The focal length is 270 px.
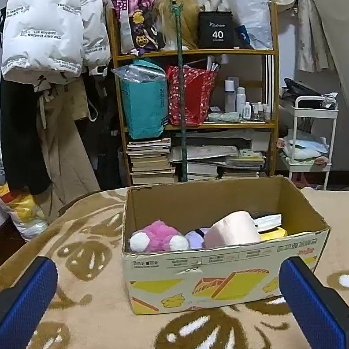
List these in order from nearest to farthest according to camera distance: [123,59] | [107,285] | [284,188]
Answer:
[107,285] < [284,188] < [123,59]

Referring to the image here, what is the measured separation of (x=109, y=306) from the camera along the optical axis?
327 millimetres

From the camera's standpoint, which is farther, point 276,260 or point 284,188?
point 284,188

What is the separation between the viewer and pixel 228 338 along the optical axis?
0.912ft

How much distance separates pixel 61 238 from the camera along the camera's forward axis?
1.639ft

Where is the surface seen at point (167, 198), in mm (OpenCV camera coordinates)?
(-11, 35, 400)

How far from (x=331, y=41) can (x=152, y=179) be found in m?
1.084

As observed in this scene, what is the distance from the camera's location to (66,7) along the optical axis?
738mm

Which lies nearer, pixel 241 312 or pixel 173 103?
pixel 241 312

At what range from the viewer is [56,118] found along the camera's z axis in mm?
1026

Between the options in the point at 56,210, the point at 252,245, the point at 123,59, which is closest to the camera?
the point at 252,245

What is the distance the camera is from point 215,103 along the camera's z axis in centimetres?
129.8

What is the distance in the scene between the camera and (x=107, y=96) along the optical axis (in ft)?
4.140

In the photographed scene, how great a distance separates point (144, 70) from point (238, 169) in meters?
0.624

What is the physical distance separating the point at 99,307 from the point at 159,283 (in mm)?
113

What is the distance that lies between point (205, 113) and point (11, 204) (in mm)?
930

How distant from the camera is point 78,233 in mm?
508

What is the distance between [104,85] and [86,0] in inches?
18.27

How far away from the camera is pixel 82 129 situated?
119.4cm

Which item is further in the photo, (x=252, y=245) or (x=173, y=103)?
(x=173, y=103)

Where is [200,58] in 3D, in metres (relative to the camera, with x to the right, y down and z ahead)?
(0.110, -0.487, 1.072)

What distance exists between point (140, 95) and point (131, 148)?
0.245m

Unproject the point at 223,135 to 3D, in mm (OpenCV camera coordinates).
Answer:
(225, -181, 1227)
